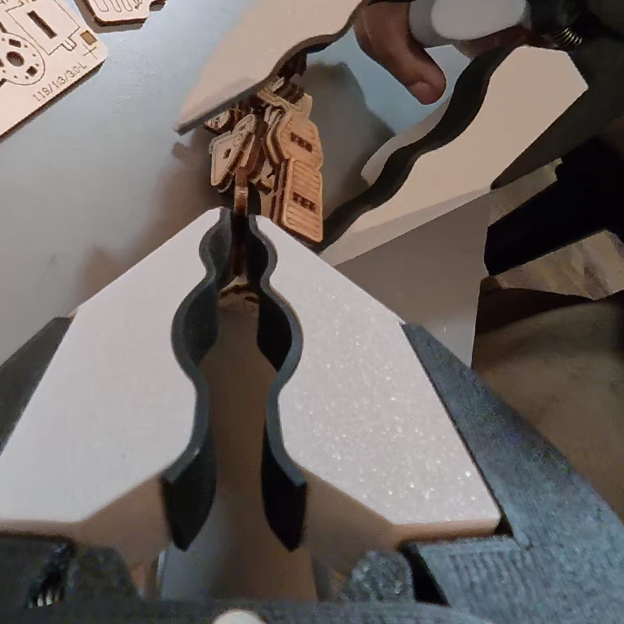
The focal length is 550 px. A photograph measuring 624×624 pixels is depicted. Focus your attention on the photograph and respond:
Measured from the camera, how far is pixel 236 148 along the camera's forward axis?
16.3cm

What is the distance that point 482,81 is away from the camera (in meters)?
0.16

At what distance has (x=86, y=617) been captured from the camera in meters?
0.05

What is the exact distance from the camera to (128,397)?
79 mm

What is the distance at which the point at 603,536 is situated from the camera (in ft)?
0.23

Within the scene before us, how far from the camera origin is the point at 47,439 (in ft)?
0.24

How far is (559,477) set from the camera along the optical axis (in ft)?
0.25
